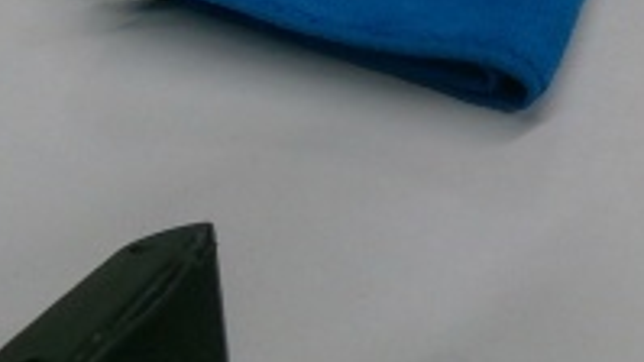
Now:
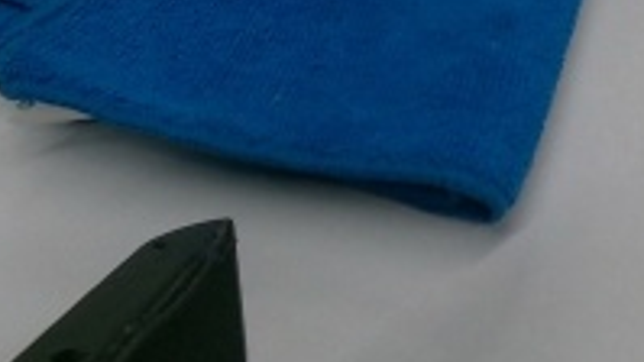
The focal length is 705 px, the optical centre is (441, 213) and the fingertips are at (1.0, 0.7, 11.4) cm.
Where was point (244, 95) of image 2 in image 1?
out of view
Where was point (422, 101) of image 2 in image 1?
[466, 0]
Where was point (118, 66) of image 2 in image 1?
out of view
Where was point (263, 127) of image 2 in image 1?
[324, 10]
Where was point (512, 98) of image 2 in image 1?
[546, 3]
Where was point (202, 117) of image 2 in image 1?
out of view
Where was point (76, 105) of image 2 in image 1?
out of view
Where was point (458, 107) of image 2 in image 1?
[498, 5]
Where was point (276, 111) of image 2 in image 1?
[334, 0]
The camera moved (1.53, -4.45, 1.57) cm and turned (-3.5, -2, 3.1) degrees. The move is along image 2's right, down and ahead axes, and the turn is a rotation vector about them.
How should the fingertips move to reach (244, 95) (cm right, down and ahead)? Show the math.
Match in image 1: out of view, so can't triangulate
Estimated depth ≈ 18.2 cm
Right of the camera = (x - centre x) × depth / focal length = (244 - 441) × 18.2 / 705 = -5.1 cm
Down from the camera = (y - centre y) × depth / focal length = (95 - 213) × 18.2 / 705 = -3.0 cm
From the fingertips = (right, down, depth) - fingertips = (-5.1, -3.0, 18.2) - (1.0, 0.7, 11.4) = (-6.1, -3.7, 6.8) cm
Between the fingers? no
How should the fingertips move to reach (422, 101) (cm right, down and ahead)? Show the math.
Match in image 1: (466, 0)
Lens distortion: small
Corrected for the turn = (466, 0) rotated by (3.5, 2, -3.1) degrees = (478, -50)
Shift in y = -50 - 101 = -151 px
Pixels from centre = -50 - 213 = -263 px
Depth = (focal length × move down - pixels from centre × move ahead) / shift = (705 × (-4.45) - (-263) × 1.57) / (-151) = (-3137.25 - (-412.91)) / (-151) = -2724.34 / (-151) = 18.0 cm
Right of the camera = (x - centre x) × depth / focal length = (422 - 441) × 18.0 / 705 = -0.5 cm
Down from the camera = (y - centre y) × depth / focal length = (101 - 213) × 18.0 / 705 = -2.9 cm
From the fingertips = (right, down, depth) - fingertips = (-0.5, -2.9, 18.0) - (1.0, 0.7, 11.4) = (-1.5, -3.6, 6.6) cm
Between the fingers? no
